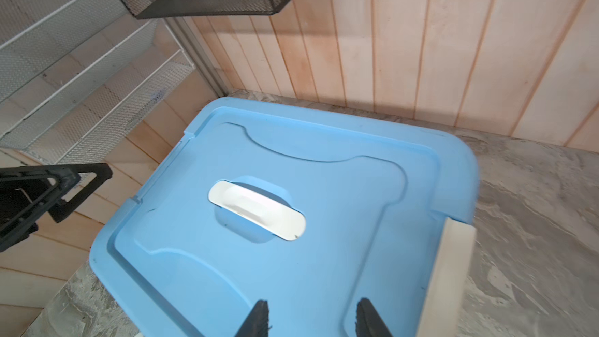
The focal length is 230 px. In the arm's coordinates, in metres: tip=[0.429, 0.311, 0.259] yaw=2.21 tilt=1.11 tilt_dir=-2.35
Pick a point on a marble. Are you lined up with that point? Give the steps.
Marble: at (558, 310)
Going straight down, the gripper lands at: (337, 325)
Offset right in the image ~ 0.207 m
Offset up in the image ~ 0.020 m
Image right, in the arm's axes = (cos(yaw), sin(yaw)) = (cos(2.21), sin(2.21)) = (-0.597, 0.803)
Image up, in the arm's axes = (-sin(yaw), cos(yaw)) = (-0.803, -0.597)
Move = offset right * image right + offset up * image up = 0.207 * (-0.597, 0.803) + 0.020 * (-0.803, -0.597) = (-0.140, 0.154) m
New position = tip + move = (0.429, 0.311) + (-0.140, 0.154) = (0.289, 0.465) m
Distance to move = sqrt((-0.140)**2 + 0.154**2) = 0.208 m
Lined up (within 0.02 m)? 0.208 >= 0.02, so no
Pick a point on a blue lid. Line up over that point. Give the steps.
Blue lid: at (376, 179)
Going straight down, the gripper lands at: (337, 325)
Offset right in the image ~ 0.040 m
Offset up in the image ~ 0.095 m
Image right, in the arm's axes = (cos(yaw), sin(yaw)) = (cos(2.21), sin(2.21)) = (-0.597, 0.803)
Image up, in the arm's axes = (-sin(yaw), cos(yaw)) = (-0.803, -0.597)
Move = offset right * image right + offset up * image up = 0.040 * (-0.597, 0.803) + 0.095 * (-0.803, -0.597) = (-0.100, -0.025) m
New position = tip + move = (0.429, 0.311) + (-0.100, -0.025) = (0.329, 0.286) m
Distance to move = sqrt((-0.100)**2 + (-0.025)**2) = 0.103 m
Already lined up (within 0.02 m)? 0.103 >= 0.02, so no
